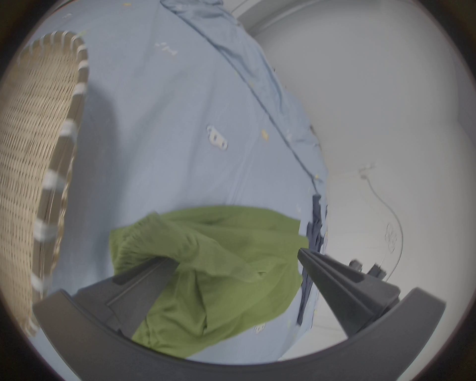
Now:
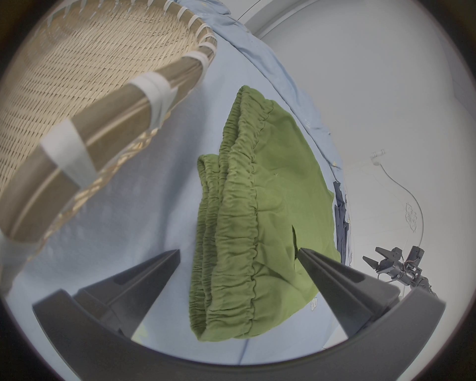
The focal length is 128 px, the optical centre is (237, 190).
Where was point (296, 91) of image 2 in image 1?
[280, 98]
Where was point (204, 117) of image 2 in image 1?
[119, 173]
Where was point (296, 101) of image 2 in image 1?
[280, 110]
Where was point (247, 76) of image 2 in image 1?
[210, 84]
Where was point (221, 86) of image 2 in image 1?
[155, 115]
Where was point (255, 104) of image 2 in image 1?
moved
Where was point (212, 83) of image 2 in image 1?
[142, 114]
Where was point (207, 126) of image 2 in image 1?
[121, 185]
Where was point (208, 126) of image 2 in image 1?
[122, 184]
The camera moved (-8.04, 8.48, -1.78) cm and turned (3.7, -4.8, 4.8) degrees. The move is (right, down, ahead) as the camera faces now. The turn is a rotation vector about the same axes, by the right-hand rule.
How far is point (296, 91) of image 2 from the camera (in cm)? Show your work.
In image 1: (280, 98)
Lens distortion: too large to triangulate
Depth by eye ≈ 43.2 cm
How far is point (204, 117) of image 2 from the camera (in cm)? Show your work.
In image 1: (119, 173)
Lens distortion: too large to triangulate
Depth by eye ≈ 13.5 cm
